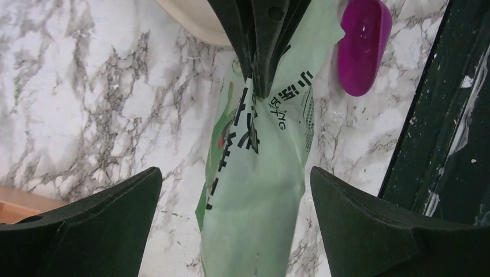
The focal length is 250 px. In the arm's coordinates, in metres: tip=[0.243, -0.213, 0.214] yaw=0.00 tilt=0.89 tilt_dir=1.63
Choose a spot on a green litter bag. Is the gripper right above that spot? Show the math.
Green litter bag: pixel (262, 131)
Where the gripper would land: (236, 171)
Error right in the image: about 0.016 m
Error up in the image: about 0.027 m
Image right, in the arm's axes = (cos(yaw), sin(yaw)) = (cos(0.00), sin(0.00)) = (1.000, 0.000)
Image up, in the arm's axes = (-sin(yaw), cos(yaw)) = (0.000, 1.000)
Move = error right * image right + error up * image up = 0.016 * (1.000, 0.000) + 0.027 * (0.000, 1.000) = (0.016, 0.027) m
New position = tip + move = (0.243, -0.213) + (0.016, 0.027) = (0.259, -0.186) m
Length of the move = sqrt(0.016^2 + 0.027^2) = 0.031 m
Lined up (within 0.02 m)? 0.031 >= 0.02, so no
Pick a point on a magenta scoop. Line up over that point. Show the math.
Magenta scoop: pixel (366, 23)
Where the gripper would land: (236, 171)
Error right in the image: about 0.144 m
Error up in the image: about 0.168 m
Image right, in the arm's axes = (cos(yaw), sin(yaw)) = (cos(0.00), sin(0.00)) = (1.000, 0.000)
Image up, in the arm's axes = (-sin(yaw), cos(yaw)) = (0.000, 1.000)
Move = error right * image right + error up * image up = 0.144 * (1.000, 0.000) + 0.168 * (0.000, 1.000) = (0.144, 0.168) m
New position = tip + move = (0.243, -0.213) + (0.144, 0.168) = (0.387, -0.045) m
Length of the move = sqrt(0.144^2 + 0.168^2) = 0.221 m
Lined up to begin with (within 0.02 m)? 0.221 >= 0.02, so no
